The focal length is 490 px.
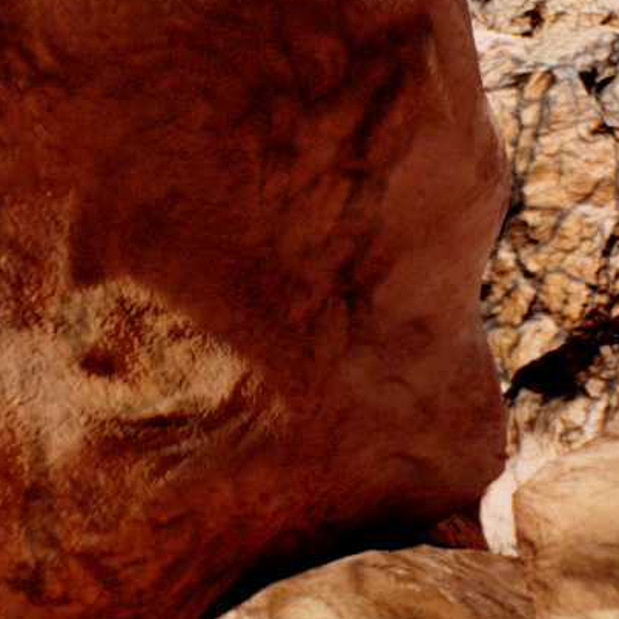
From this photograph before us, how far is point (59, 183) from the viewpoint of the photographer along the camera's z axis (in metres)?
3.89

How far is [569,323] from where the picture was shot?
23.4 metres

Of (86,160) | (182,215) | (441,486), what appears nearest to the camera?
(86,160)

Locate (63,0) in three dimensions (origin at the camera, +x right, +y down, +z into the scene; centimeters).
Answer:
(-186, -233, 334)

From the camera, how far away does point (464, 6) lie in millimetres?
5442

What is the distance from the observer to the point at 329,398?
6.11 m

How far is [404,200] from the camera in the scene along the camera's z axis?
5587 millimetres

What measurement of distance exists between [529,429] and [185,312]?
931 inches

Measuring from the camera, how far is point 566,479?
427cm

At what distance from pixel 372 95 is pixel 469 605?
549cm

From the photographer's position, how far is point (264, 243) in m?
4.98

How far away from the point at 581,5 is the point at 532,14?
553 centimetres

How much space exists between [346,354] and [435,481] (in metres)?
3.69

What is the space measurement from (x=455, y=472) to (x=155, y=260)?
6.50 meters

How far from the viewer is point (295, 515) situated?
6651mm

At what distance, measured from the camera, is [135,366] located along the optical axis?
4627 millimetres

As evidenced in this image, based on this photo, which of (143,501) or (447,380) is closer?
(143,501)

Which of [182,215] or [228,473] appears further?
[228,473]

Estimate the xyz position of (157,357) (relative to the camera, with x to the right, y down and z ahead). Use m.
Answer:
(-1.49, 0.45, 4.72)

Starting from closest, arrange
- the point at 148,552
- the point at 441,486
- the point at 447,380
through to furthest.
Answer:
the point at 148,552 < the point at 447,380 < the point at 441,486

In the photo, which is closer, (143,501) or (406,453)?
(143,501)

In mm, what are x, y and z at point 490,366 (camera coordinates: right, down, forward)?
(3097, 930, 9010)

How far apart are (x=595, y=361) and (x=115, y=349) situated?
2469cm
